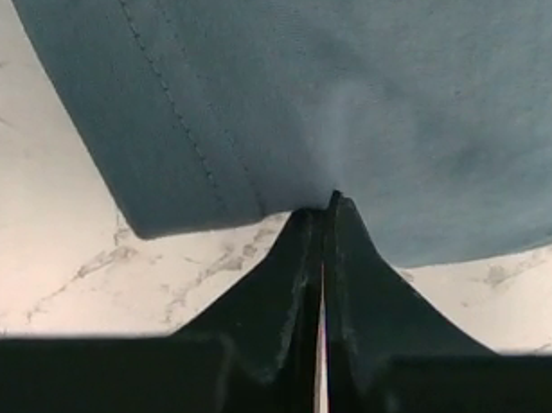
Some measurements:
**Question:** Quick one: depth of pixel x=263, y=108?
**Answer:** Roughly 5.7 inches.

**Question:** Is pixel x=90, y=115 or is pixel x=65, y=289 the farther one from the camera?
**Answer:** Pixel x=65, y=289.

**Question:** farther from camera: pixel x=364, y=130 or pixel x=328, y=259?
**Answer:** Pixel x=364, y=130.

